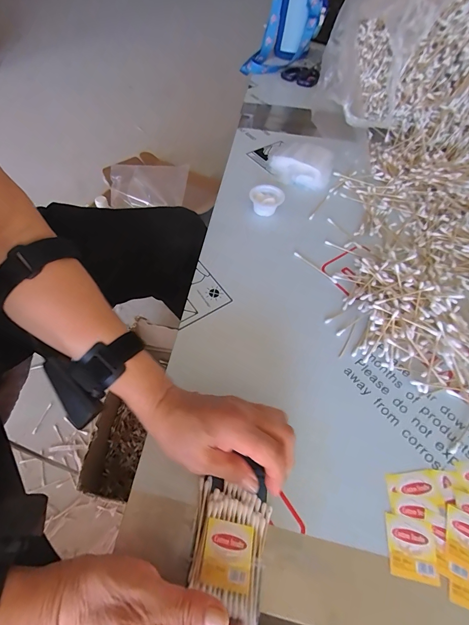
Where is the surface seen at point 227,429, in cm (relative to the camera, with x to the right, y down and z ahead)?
(-0.8, 9.1, 26.3)

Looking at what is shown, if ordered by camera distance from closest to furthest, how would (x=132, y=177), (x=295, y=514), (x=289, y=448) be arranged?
(x=289, y=448) → (x=295, y=514) → (x=132, y=177)

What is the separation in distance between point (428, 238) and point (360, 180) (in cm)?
15.2

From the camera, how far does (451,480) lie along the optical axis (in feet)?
1.13

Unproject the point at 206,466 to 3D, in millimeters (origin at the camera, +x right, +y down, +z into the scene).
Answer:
(-25, 122, 266)

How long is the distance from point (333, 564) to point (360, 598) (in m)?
0.03

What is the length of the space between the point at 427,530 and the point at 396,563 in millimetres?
42

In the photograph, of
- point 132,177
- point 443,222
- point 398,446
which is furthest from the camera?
point 132,177

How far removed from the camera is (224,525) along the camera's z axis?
290 millimetres

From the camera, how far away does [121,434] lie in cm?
67.9

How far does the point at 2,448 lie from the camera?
0.30 m

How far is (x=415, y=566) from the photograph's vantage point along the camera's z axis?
30.5cm

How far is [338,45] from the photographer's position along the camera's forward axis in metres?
0.60

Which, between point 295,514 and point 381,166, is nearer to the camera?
point 295,514

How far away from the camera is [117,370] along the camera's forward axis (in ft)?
0.89

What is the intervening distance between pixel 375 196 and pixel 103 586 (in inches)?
23.23

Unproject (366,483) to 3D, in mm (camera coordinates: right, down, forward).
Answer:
(122, 162, 336)

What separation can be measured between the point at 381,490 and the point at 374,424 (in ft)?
0.20

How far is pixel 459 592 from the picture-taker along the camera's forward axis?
30.0 centimetres

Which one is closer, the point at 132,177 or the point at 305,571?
the point at 305,571

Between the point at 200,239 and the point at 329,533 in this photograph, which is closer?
the point at 329,533

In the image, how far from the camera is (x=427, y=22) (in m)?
0.52

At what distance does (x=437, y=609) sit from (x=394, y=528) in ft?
0.18
